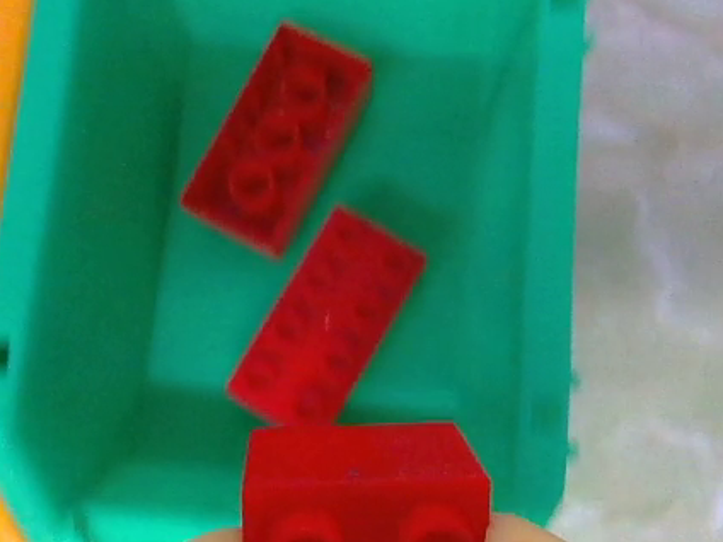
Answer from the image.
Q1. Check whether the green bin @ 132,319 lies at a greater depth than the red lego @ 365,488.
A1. yes

